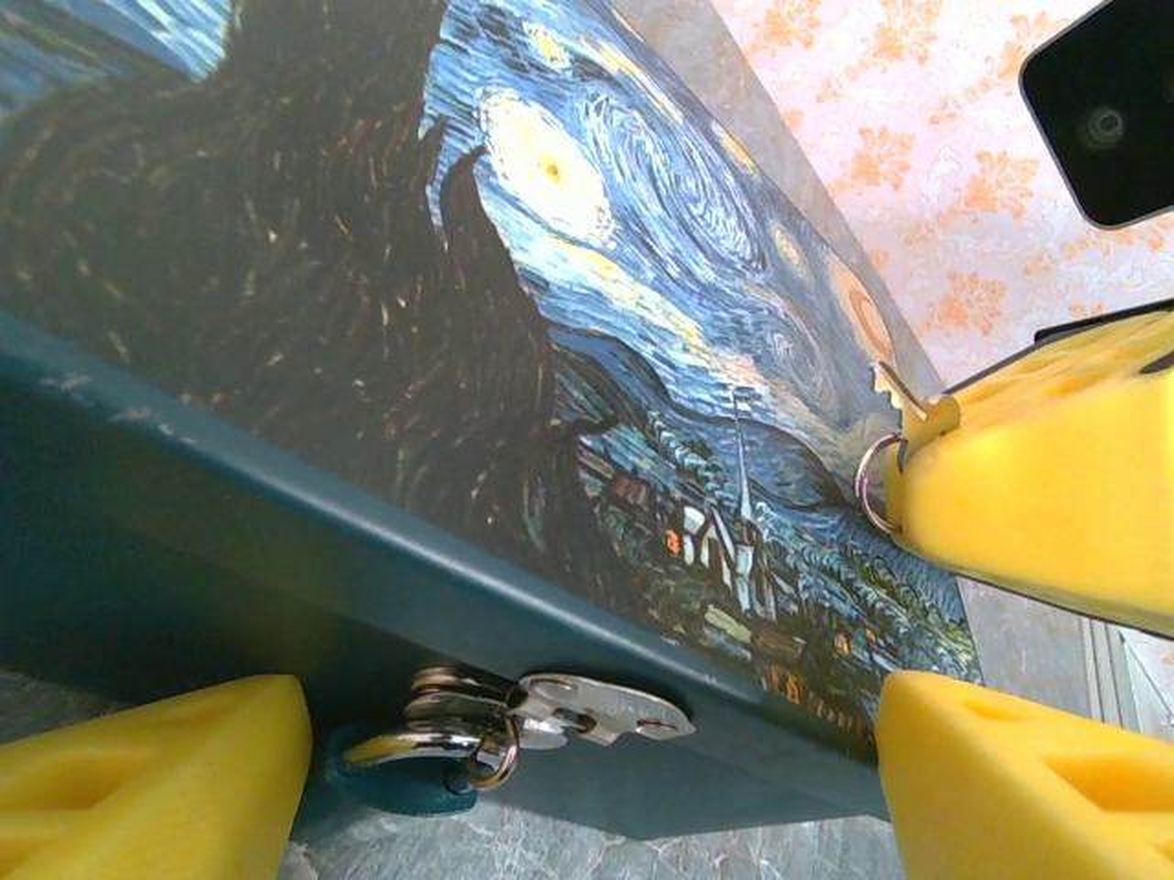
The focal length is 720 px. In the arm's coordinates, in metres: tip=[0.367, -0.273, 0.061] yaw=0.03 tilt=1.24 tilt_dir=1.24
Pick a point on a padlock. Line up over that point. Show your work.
Padlock: at (367, 792)
Where the gripper would land: (587, 708)
Gap right in the image: about -0.015 m
Gap up in the image: about -0.010 m
Image right, in the arm's axes = (cos(yaw), sin(yaw)) = (cos(0.03), sin(0.03)) = (1.000, 0.030)
Image up, in the arm's axes = (-sin(yaw), cos(yaw)) = (-0.030, 1.000)
Move = gap right * image right + gap up * image up = -0.015 * (1.000, 0.030) + (-0.010) * (-0.030, 1.000) = (-0.015, -0.010) m
New position = tip + move = (0.367, -0.273) + (-0.015, -0.010) = (0.352, -0.283) m
Distance to move = sqrt((-0.015)^2 + (-0.010)^2) = 0.018 m
Lined up before the move (within 0.02 m)? 0.018 < 0.02, so yes
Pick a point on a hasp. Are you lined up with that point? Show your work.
Hasp: at (597, 708)
Where the gripper would land: (587, 708)
Gap right in the image: about -0.011 m
Gap up in the image: about -0.006 m
Image right, in the arm's axes = (cos(yaw), sin(yaw)) = (cos(0.03), sin(0.03)) = (1.000, 0.030)
Image up, in the arm's axes = (-sin(yaw), cos(yaw)) = (-0.030, 1.000)
Move = gap right * image right + gap up * image up = -0.011 * (1.000, 0.030) + (-0.006) * (-0.030, 1.000) = (-0.011, -0.006) m
New position = tip + move = (0.367, -0.273) + (-0.011, -0.006) = (0.356, -0.279) m
Distance to move = sqrt((-0.011)^2 + (-0.006)^2) = 0.013 m
Lined up (within 0.02 m)? 0.013 < 0.02, so yes
